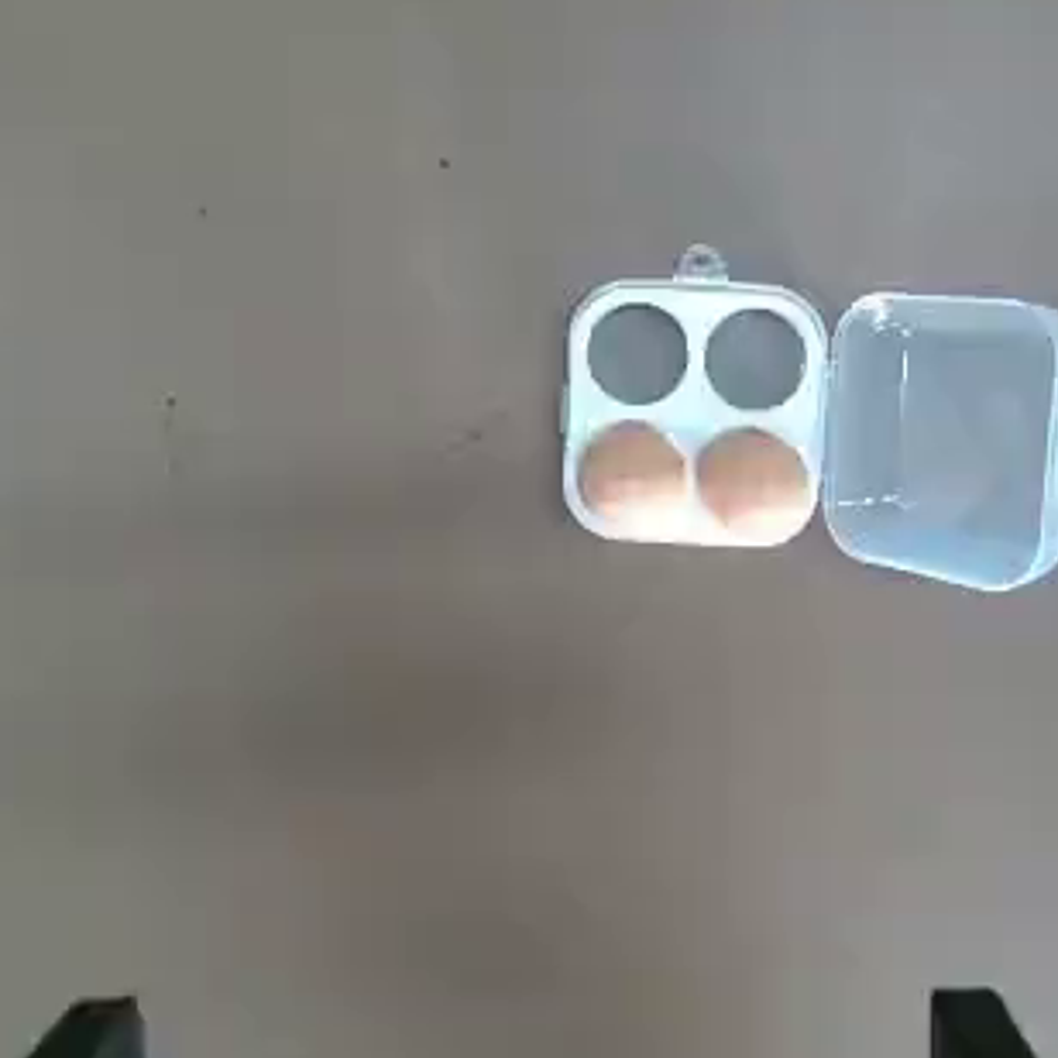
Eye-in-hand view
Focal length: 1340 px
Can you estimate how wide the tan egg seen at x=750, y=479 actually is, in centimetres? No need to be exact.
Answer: 5 cm.
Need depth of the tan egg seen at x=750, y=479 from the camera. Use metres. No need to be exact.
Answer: 0.52 m.
